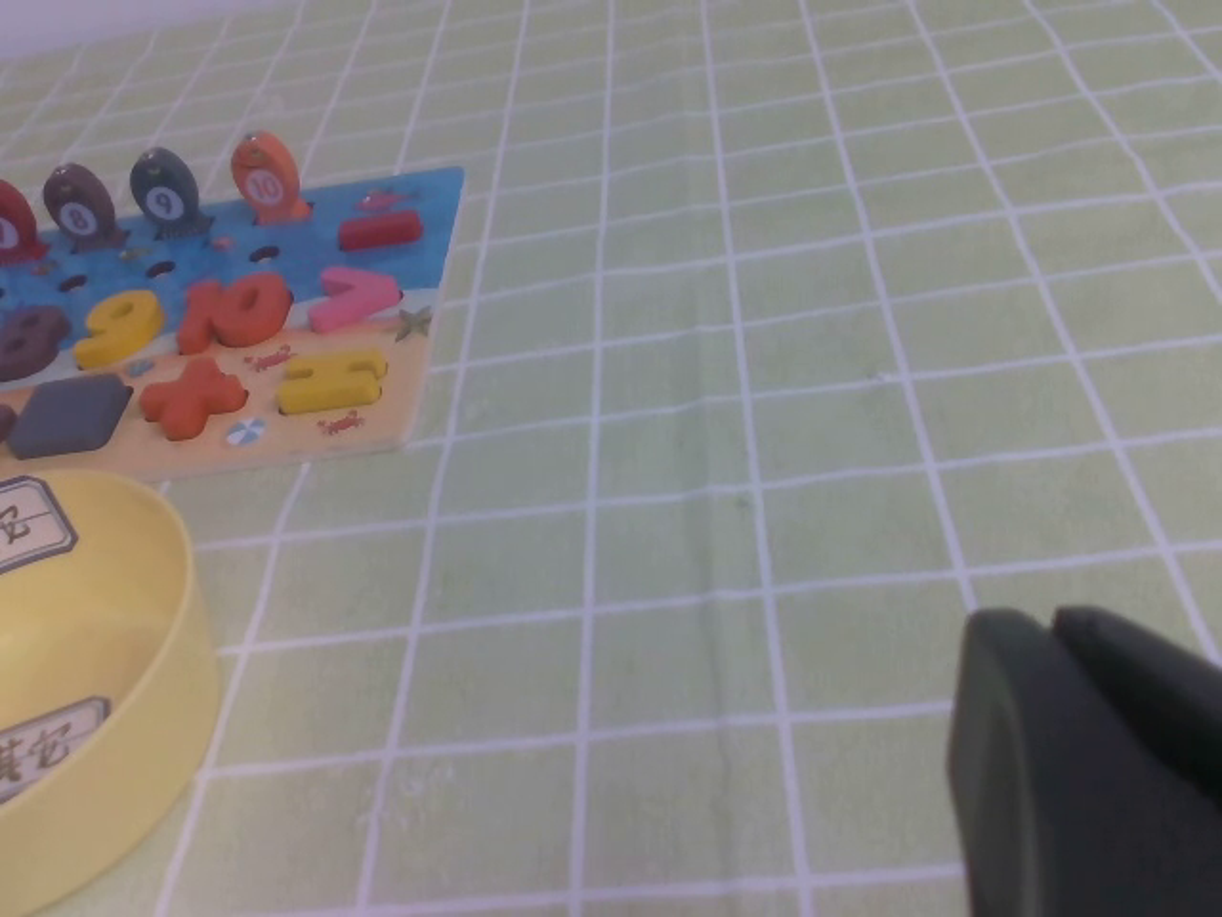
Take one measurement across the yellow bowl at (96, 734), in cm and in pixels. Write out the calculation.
Real size ≈ 11.0 cm
Edges: (110, 474), (110, 866)
Size in pixels = 866 - 474 = 392 px
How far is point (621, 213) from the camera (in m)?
0.476
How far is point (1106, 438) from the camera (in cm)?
32.1
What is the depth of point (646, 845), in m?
0.262
